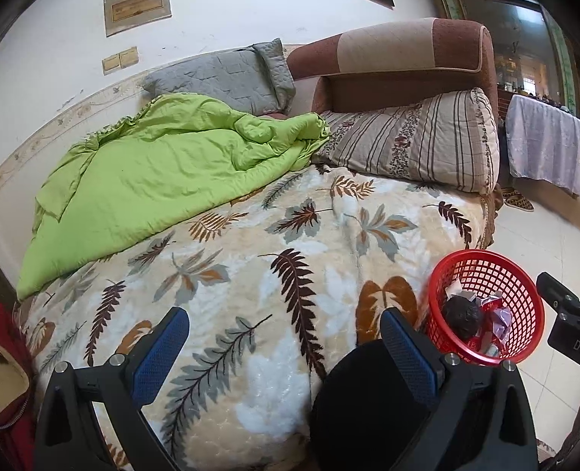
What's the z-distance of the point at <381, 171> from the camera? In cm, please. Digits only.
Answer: 59.6
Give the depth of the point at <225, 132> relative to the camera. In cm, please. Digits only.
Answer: 75.4
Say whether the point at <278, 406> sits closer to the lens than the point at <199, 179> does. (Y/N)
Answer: Y
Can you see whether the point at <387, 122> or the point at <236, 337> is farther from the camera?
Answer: point at <387, 122>
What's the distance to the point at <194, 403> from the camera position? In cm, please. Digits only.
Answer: 19.4
